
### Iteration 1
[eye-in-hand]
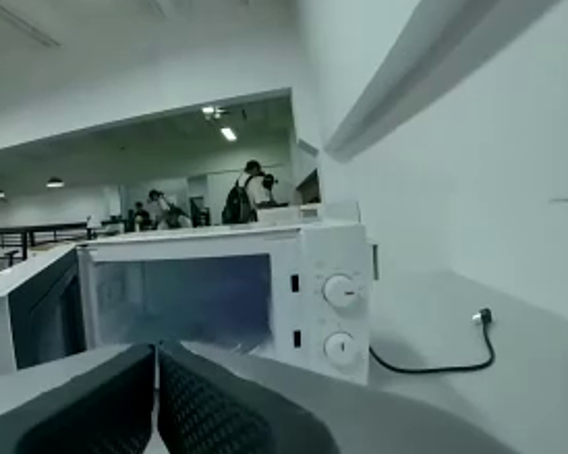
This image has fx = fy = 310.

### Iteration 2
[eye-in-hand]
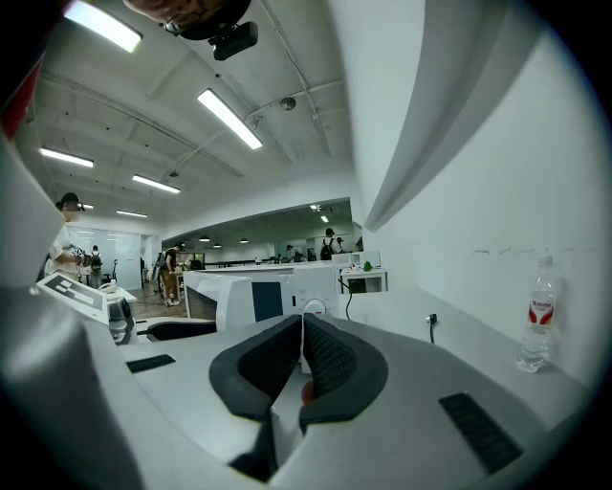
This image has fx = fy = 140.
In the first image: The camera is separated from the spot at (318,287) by 1.4 ft.
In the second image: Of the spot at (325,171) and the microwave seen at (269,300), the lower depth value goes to the microwave seen at (269,300).
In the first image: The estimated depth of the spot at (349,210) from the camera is 7.8 ft.
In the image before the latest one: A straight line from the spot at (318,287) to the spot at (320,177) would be 8.4 ft long.
